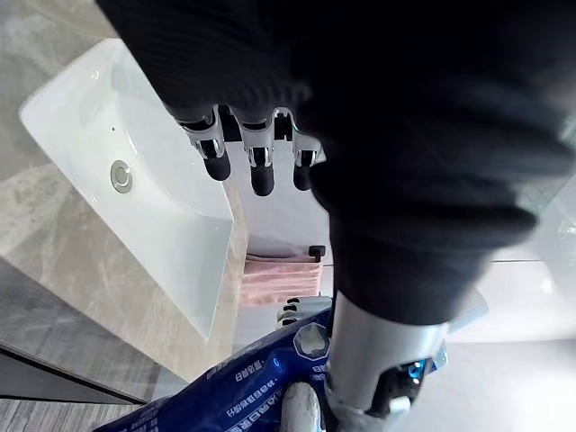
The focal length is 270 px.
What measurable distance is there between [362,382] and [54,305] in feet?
0.815

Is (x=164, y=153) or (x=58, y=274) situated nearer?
(x=58, y=274)

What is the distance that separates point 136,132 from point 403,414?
1.771 ft

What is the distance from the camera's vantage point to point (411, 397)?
71 millimetres

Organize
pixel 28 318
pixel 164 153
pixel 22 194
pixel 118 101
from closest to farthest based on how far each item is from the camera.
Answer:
pixel 22 194, pixel 28 318, pixel 118 101, pixel 164 153

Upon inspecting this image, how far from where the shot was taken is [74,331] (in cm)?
25.1

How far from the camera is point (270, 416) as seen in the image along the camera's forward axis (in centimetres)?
10.4

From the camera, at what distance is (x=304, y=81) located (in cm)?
5.8

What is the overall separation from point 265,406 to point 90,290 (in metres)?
0.209

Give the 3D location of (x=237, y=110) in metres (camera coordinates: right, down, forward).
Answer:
(-0.018, -0.035, 0.080)

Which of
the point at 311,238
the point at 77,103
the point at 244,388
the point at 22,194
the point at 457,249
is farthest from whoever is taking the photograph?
the point at 311,238

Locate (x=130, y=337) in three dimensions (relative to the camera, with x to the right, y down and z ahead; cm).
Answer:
(-17.3, 11.4, 28.0)

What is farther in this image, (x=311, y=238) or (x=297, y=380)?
(x=311, y=238)

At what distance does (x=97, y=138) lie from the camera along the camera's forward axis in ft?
1.282

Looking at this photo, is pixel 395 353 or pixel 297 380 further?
pixel 297 380

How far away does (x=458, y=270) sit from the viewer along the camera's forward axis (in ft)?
0.197

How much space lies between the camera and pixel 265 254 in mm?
963

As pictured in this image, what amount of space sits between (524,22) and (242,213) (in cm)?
78.3

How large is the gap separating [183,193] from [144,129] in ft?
0.496

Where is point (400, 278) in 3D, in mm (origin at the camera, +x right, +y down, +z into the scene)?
(23, 11, 60)

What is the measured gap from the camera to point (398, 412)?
73 millimetres

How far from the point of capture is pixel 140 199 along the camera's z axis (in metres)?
0.500

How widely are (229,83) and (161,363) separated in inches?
14.73
